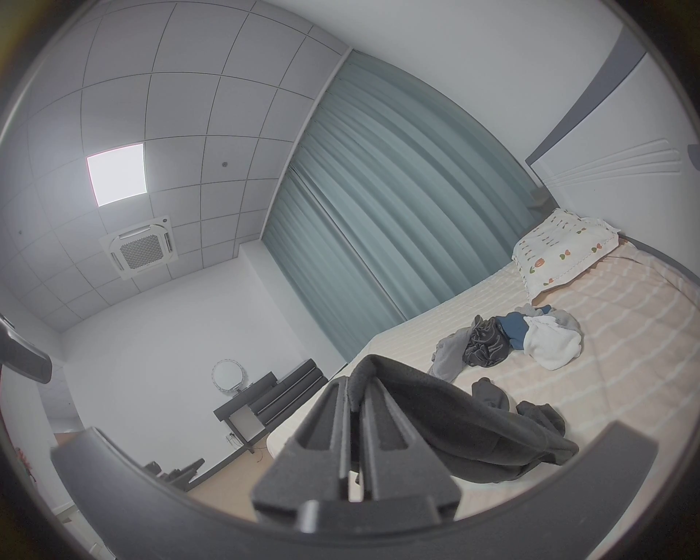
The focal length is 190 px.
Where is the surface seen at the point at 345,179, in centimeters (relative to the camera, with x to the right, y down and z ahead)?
(-3.6, -109.1, 190.7)

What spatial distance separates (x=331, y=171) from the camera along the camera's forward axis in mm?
1977

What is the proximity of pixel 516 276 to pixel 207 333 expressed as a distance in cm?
370.1

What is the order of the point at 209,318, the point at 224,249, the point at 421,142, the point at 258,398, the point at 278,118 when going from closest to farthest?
the point at 421,142, the point at 278,118, the point at 258,398, the point at 209,318, the point at 224,249

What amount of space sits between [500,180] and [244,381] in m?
3.877

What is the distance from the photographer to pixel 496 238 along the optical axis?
1.260m

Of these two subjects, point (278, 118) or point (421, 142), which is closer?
point (421, 142)

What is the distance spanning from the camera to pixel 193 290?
2.679 m

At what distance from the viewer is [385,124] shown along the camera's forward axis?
4.713 ft

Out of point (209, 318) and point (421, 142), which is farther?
point (209, 318)

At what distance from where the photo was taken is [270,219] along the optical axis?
3.071 metres

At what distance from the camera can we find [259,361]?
2.751 meters

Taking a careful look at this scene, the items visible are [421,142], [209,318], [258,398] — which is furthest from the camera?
[209,318]

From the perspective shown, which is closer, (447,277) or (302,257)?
(447,277)

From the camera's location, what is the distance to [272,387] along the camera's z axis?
7.896 ft

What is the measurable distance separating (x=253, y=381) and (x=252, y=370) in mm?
180

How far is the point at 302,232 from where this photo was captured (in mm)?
2642

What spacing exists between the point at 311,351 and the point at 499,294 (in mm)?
2784

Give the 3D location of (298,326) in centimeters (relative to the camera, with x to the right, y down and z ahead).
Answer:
(-85.0, 76.5, 305.8)

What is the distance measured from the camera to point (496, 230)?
123.9cm

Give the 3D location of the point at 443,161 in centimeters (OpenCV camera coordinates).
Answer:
(77.6, -97.4, 129.5)

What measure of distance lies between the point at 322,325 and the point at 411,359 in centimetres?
241.2

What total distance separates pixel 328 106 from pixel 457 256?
2.120 metres
